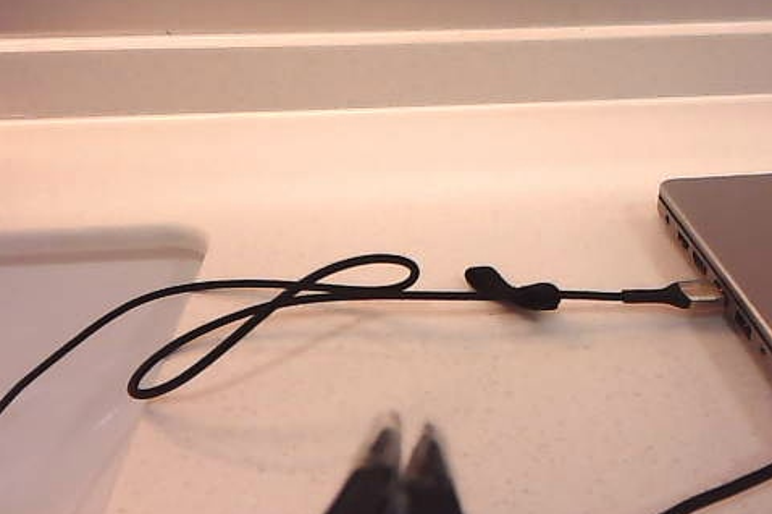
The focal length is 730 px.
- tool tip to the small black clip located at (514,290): 22.5 centimetres.
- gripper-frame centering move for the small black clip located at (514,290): Right: 2.4 centimetres and down: 12.4 centimetres.
